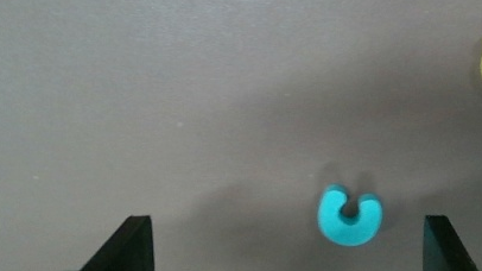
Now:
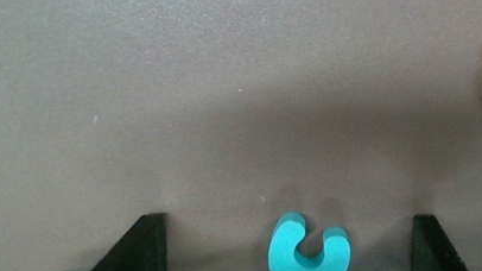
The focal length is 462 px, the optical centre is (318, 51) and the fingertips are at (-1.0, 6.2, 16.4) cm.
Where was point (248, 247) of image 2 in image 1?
[303, 212]
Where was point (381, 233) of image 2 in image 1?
[404, 194]
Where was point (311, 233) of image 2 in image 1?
[350, 198]
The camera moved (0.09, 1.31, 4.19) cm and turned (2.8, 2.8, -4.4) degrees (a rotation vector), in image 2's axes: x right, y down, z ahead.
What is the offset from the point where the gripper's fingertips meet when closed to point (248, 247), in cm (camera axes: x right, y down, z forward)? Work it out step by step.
In image 1: (303, 212)
Lens distortion: small
With the camera's turn undone = (303, 212) rotated by (-2.8, -2.8, 4.4) degrees = (266, 236)
Disparity in x = 266 − 248 = 18 px
Pixels from centre = 266 − 318 = -52 px
Depth = (focal length × move right − pixels from centre × move ahead) / disparity = (462 × 0.09 − (-52) × 4.19) / 18 = (41.58 − (-217.88)) / 18 = 259.46 / 18 = 14.4 cm
Right of the camera = (x − centre x) × depth / focal length = (248 − 318) × 14.4 / 462 = -2.2 cm
Down from the camera = (y − centre y) × depth / focal length = (247 − 51) × 14.4 / 462 = 6.1 cm
Offset = (right, down, depth) − fingertips = (-2.2, 6.1, 14.4) − (-1.0, 6.2, 16.4) = (-1.2, -0.1, -2.0) cm
Between the fingers? yes
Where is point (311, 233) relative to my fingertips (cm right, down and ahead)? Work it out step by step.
In image 1: (350, 198)
Lens distortion: small
With the camera's turn undone = (350, 198) rotated by (-2.8, -2.8, 4.4) degrees = (315, 224)
Disparity in y = 224 − 233 = -9 px, too small to triangulate
Depth by eye ≈ 14.5 cm
Right of the camera = (x − centre x) × depth / focal length = (311 − 318) × 14.5 / 462 = -0.2 cm
Down from the camera = (y − centre y) × depth / focal length = (233 − 51) × 14.5 / 462 = 5.7 cm
Offset = (right, down, depth) − fingertips = (-0.2, 5.7, 14.5) − (-1.0, 6.2, 16.4) = (0.8, -0.5, -1.9) cm
Between the fingers? yes
